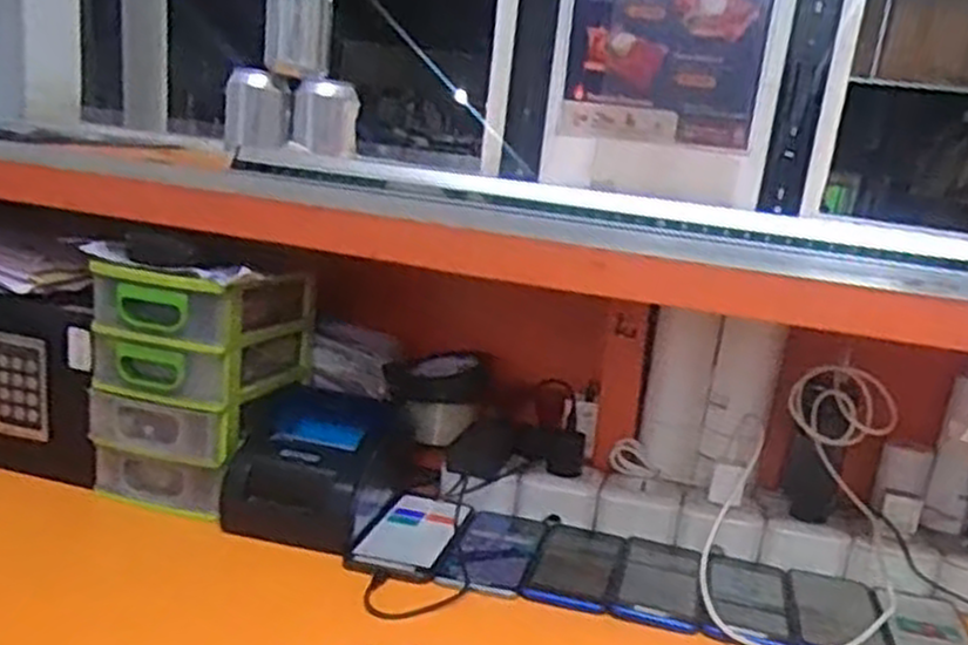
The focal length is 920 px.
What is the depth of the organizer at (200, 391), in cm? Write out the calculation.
Endpoints: (200, 270), (200, 516)
True size ≈ 24.2 cm
Size in pixels = 516 - 270 = 246 px
Depth = focal length × true size / size in pixels = 920 × 24.2 / 246 = 90.5 cm
